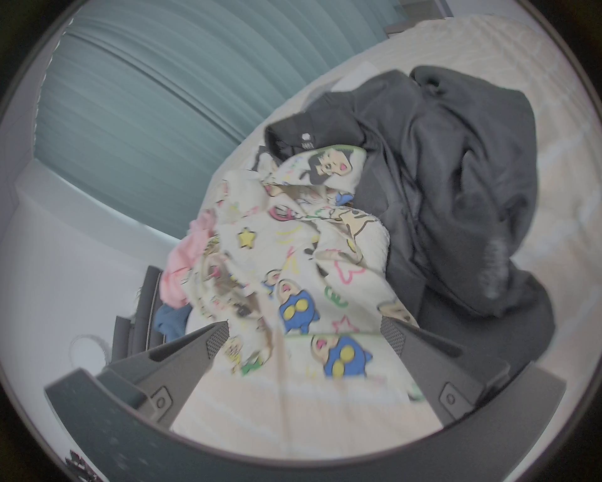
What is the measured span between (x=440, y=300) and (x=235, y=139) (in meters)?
1.414

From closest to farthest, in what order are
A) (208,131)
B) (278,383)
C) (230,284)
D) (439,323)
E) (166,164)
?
(439,323), (278,383), (230,284), (208,131), (166,164)

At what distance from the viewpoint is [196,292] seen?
231mm

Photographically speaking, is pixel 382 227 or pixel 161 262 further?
pixel 161 262

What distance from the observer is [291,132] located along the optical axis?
7.69 inches

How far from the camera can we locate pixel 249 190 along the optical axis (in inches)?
7.05

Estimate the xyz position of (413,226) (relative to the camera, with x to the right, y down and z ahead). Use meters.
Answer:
(0.074, -0.010, 0.093)

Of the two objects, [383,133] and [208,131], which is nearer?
[383,133]

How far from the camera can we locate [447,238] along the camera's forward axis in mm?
73

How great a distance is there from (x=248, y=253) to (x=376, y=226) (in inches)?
5.05

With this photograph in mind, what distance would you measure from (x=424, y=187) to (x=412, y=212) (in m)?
0.018

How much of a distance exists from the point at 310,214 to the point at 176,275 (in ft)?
0.936

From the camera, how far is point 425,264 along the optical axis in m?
0.094

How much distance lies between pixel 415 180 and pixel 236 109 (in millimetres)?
1306

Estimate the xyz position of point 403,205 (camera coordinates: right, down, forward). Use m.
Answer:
(0.069, -0.024, 0.096)

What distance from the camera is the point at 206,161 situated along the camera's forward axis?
1172mm

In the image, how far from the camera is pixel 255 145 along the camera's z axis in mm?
630

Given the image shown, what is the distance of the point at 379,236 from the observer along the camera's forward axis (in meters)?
0.115

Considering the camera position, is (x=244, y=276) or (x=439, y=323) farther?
(x=244, y=276)

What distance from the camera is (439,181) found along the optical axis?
7.4 cm

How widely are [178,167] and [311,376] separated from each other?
5.533 ft

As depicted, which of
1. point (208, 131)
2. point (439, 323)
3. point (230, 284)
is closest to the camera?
point (439, 323)

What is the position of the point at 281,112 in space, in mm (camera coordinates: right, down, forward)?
(-91, -605, 640)
